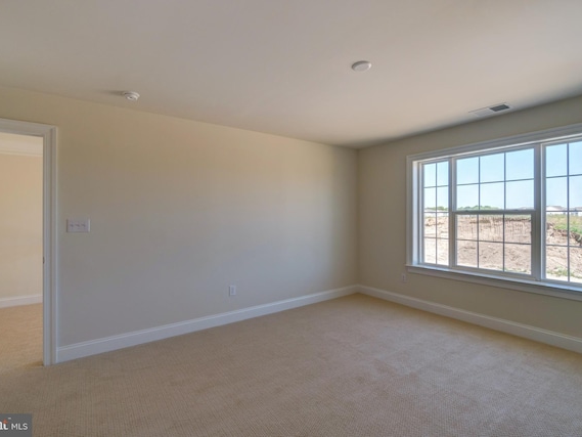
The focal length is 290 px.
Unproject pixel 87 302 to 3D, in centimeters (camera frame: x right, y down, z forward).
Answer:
(-201, 83, 289)

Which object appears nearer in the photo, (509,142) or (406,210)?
(509,142)

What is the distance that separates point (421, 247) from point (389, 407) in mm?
2777

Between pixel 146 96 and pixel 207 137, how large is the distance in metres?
0.88

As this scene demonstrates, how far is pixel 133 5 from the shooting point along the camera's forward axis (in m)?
1.59

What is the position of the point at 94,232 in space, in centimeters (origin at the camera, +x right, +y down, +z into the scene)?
(-197, 14, 294)

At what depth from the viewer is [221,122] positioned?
3565 mm

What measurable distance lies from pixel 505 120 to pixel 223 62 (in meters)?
3.19

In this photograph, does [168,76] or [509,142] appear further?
[509,142]

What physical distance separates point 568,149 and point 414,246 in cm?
201

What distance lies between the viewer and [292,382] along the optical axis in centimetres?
240

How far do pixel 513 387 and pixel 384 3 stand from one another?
2.88 meters

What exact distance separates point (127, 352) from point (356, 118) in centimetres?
353

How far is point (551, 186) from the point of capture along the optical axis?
3144 millimetres

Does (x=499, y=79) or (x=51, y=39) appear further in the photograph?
(x=499, y=79)

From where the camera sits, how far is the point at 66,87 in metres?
2.58

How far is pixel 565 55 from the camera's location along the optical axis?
215 cm

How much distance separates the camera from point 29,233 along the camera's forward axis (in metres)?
4.61

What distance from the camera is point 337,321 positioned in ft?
12.3

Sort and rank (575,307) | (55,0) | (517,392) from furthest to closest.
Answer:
(575,307)
(517,392)
(55,0)

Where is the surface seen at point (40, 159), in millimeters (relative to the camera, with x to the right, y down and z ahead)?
(-4068, -962, 4742)

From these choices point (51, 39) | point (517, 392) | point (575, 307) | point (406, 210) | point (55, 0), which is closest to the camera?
point (55, 0)

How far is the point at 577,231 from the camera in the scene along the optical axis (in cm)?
299
